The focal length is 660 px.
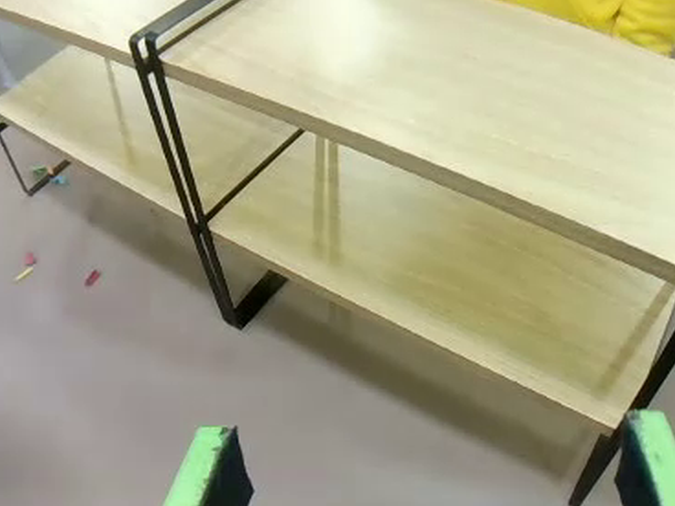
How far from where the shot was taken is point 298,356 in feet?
2.28

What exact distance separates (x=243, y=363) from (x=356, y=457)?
16.1 cm

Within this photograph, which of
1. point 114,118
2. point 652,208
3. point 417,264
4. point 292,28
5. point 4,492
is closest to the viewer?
point 652,208

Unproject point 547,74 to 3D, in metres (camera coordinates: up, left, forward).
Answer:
(0.121, -0.140, 0.421)

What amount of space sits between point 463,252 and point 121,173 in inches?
14.03

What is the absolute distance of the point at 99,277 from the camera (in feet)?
2.57

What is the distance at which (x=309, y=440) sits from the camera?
630 mm

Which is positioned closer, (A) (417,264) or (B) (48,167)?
(A) (417,264)

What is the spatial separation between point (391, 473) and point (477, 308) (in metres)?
0.19

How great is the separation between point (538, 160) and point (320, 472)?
1.248ft

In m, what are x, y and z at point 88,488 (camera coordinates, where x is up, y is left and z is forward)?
(-0.234, 0.255, 0.609)

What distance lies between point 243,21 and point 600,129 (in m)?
0.28

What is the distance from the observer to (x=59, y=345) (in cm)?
72.3

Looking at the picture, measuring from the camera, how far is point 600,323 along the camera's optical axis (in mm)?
503

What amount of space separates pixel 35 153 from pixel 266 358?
1.776ft

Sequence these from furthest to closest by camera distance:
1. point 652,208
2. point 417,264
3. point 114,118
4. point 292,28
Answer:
point 114,118 > point 417,264 > point 292,28 > point 652,208

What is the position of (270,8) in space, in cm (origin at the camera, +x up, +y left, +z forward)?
(19.3, 5.6, 50.0)

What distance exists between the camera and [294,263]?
0.57m

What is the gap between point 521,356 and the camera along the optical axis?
489mm

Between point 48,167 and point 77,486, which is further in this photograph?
point 48,167

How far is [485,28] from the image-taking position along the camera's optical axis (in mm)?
461

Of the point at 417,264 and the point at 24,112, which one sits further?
the point at 24,112

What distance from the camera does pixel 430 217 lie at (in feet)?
1.94
